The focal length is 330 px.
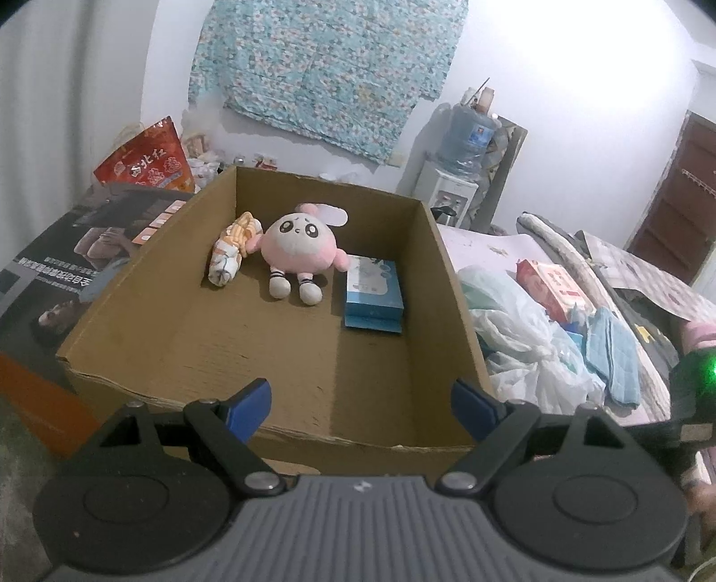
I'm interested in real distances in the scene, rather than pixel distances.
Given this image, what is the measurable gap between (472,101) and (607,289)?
4.516 feet

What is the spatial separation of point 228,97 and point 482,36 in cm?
145.4

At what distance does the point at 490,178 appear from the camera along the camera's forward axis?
1810 mm

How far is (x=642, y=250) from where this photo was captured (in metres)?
2.152

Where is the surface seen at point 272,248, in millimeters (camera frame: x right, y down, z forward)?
(-115, -73, 415)

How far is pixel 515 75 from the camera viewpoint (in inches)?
58.50

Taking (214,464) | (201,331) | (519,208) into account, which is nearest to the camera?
(214,464)

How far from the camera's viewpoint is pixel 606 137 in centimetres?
171.0

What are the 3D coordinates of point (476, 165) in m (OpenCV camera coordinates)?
(0.641, -0.780, 1.681)

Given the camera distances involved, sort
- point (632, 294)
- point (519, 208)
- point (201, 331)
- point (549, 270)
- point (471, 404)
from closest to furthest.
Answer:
point (471, 404) → point (201, 331) → point (549, 270) → point (632, 294) → point (519, 208)

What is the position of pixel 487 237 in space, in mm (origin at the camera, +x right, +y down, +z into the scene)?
(317, -171, 791)

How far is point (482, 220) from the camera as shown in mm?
1967

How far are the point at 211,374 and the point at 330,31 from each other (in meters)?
1.793

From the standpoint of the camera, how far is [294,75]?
1.437m

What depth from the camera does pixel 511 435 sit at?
77 mm

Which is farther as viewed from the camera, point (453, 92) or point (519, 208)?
point (519, 208)

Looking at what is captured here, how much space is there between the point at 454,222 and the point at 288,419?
5.336 ft

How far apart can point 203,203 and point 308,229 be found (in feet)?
0.445

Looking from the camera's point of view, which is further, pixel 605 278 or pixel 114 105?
pixel 114 105

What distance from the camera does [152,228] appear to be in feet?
1.728

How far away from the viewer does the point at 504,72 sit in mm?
1477

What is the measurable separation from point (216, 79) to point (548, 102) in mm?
1963

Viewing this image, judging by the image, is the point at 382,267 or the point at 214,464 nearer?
the point at 214,464
